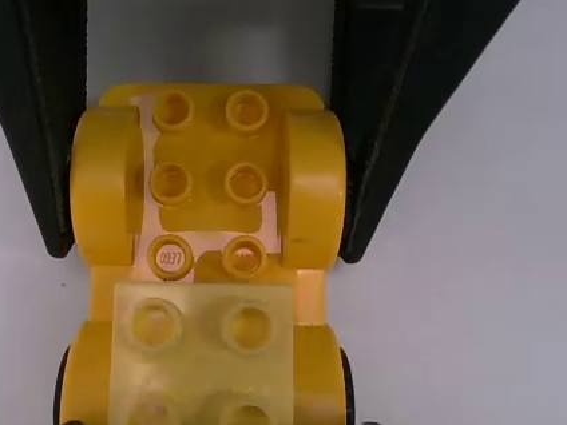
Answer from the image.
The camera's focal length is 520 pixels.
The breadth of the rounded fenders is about 14 mm.
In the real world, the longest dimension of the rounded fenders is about 32 mm.
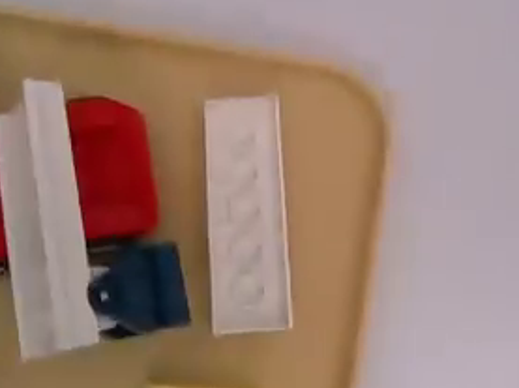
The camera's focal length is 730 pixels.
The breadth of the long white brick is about 32 mm.
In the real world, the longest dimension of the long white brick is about 96 mm.
